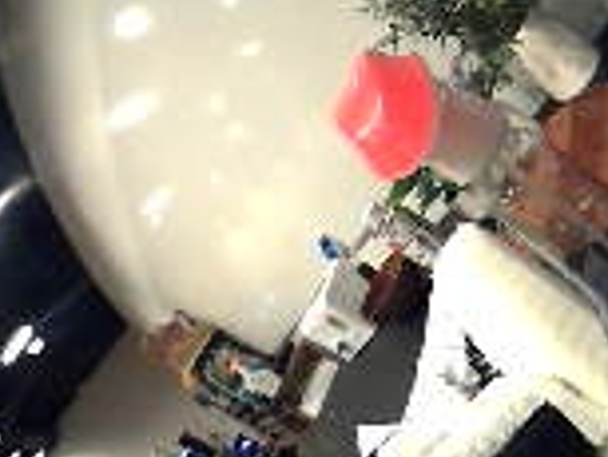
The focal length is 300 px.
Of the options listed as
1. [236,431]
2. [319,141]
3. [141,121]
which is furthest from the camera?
[236,431]

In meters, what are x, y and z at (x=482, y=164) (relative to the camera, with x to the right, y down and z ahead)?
(0.058, -0.020, 0.087)

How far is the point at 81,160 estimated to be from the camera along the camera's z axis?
7.039ft

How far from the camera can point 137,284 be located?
130.59 inches

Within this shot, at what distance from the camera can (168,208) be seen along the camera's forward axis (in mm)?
1567

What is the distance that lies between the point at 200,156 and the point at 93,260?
11.703 feet

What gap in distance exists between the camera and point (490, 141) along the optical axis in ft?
0.277

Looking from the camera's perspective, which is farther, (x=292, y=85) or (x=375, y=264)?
(x=375, y=264)

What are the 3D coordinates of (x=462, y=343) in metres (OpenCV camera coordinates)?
(0.212, 0.160, 0.363)

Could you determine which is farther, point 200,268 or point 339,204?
point 200,268

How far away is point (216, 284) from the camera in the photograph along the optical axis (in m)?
1.921

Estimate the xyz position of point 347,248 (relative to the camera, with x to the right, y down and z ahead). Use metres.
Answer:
(0.116, 0.054, 0.805)

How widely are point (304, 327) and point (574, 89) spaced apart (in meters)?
0.838

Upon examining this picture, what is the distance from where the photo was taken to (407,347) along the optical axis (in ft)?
1.890

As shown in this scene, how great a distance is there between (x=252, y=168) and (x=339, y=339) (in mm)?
671

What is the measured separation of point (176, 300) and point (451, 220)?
8.068 feet

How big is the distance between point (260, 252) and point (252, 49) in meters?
0.921

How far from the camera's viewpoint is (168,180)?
139.6 cm

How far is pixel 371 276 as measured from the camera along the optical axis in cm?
78.5

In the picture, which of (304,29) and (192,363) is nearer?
(304,29)

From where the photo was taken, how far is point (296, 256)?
4.419ft

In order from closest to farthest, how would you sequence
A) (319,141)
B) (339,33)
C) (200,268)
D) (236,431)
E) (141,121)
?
1. (339,33)
2. (319,141)
3. (141,121)
4. (200,268)
5. (236,431)

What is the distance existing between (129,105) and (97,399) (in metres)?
5.846
